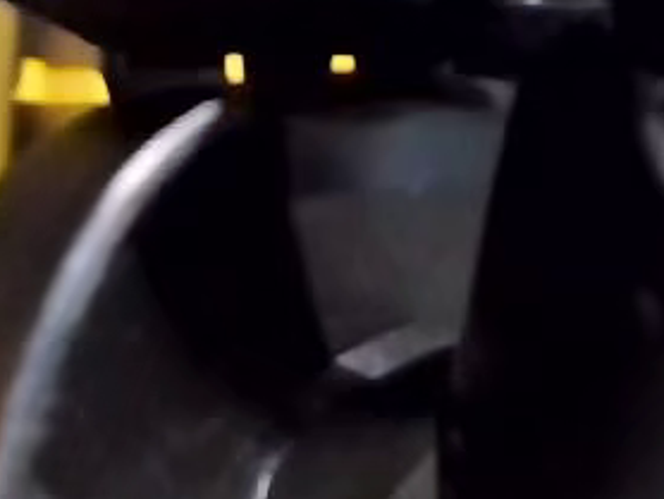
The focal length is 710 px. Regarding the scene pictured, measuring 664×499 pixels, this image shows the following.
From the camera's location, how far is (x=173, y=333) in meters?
0.077

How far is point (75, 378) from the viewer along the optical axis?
0.068 m

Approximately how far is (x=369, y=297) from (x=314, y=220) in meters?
0.013

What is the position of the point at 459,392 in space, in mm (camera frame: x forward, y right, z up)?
(77, 14, -15)

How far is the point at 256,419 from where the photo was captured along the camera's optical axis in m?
0.089

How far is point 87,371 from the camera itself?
69 mm

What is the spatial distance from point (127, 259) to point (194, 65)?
0.021 metres

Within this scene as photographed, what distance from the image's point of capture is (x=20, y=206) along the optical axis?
0.236ft

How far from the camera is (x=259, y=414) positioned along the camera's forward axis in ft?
0.291

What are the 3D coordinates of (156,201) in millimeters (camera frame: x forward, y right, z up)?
(70, -17, 5)

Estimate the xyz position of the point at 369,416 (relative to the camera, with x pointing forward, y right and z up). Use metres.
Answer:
(0.094, 0.005, -0.021)

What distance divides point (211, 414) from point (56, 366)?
0.023 metres

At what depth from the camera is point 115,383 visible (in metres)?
0.072

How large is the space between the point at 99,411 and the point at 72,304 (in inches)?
0.49

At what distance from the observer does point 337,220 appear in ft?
0.277

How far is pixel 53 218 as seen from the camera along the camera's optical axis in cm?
6.8
